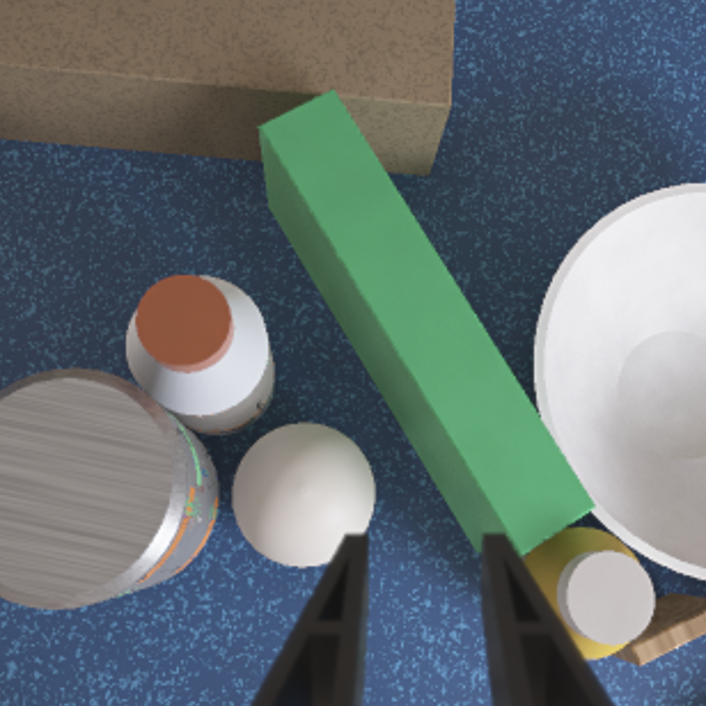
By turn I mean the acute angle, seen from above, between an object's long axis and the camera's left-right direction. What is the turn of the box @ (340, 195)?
59°
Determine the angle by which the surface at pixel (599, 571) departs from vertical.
90°
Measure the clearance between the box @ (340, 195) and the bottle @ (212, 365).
3 centimetres
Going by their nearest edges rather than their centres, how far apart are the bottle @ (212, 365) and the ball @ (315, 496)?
1 centimetre
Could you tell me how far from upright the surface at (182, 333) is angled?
90°
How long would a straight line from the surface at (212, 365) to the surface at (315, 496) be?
7 centimetres
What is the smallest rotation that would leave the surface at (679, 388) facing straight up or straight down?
0°
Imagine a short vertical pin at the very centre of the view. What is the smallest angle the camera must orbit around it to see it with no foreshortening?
78°
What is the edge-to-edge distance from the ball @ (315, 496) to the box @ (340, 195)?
2 centimetres
